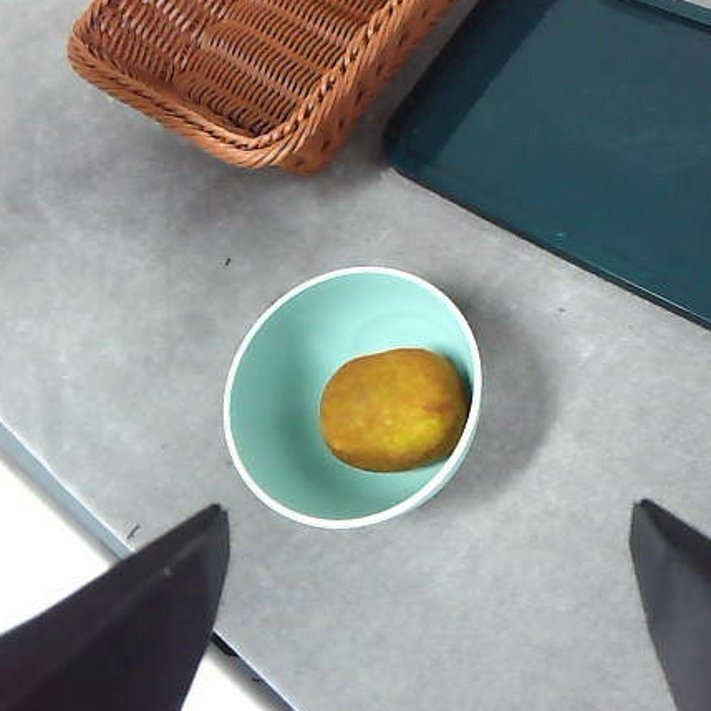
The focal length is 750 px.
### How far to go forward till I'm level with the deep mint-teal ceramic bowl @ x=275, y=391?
22 cm.

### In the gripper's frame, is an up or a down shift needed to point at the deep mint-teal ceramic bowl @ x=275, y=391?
Down.

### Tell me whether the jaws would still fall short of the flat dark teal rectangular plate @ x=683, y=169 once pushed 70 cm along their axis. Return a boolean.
False

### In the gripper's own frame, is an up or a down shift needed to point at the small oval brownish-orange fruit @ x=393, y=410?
Down.

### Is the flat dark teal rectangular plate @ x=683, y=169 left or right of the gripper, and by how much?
13 cm right.

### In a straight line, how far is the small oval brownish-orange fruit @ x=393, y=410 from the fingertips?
21 cm.

